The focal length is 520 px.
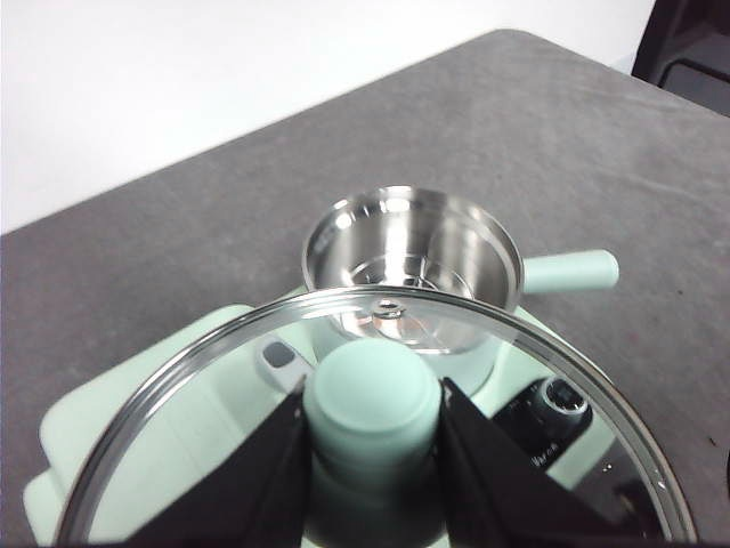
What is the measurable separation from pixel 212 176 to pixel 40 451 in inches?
14.37

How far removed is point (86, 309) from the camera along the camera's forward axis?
0.515 metres

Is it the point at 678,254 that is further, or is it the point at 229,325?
the point at 678,254

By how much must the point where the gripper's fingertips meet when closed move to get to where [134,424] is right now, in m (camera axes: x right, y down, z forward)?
(-0.070, 0.013, 0.026)

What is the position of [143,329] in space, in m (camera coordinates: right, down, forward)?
(-0.221, 0.053, 0.499)

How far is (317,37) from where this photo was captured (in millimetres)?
706

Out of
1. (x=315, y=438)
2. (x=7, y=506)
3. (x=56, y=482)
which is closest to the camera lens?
(x=315, y=438)

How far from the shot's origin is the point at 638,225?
611 millimetres

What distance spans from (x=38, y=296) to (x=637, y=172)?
2.353 feet

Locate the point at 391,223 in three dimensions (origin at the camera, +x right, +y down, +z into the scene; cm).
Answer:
(1.5, -4.1, 41.5)

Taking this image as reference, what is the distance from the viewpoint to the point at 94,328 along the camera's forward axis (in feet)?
1.641

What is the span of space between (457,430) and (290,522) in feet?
0.110

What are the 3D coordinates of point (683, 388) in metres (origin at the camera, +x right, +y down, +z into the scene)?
(0.277, 0.102, 0.465)

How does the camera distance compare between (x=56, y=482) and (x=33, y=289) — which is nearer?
(x=56, y=482)

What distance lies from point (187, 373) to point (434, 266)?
27.6cm

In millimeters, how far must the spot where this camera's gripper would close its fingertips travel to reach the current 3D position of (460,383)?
244

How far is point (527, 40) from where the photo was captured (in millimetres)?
932

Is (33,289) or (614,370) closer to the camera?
(614,370)

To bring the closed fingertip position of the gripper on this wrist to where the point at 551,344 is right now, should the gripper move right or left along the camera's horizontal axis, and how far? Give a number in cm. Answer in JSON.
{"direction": "right", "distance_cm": 5.8}

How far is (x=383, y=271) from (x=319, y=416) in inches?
12.35

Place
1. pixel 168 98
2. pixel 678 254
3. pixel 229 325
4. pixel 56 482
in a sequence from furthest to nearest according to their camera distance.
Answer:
pixel 168 98 → pixel 678 254 → pixel 56 482 → pixel 229 325

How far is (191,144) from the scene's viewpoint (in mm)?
675

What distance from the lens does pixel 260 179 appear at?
656 millimetres

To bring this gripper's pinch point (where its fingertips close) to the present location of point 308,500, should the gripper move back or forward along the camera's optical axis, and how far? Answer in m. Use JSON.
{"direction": "back", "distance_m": 0.018}

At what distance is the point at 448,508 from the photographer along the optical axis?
97 millimetres

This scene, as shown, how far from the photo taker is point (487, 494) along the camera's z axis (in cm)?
7.5

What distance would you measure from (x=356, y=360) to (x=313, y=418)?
17 mm
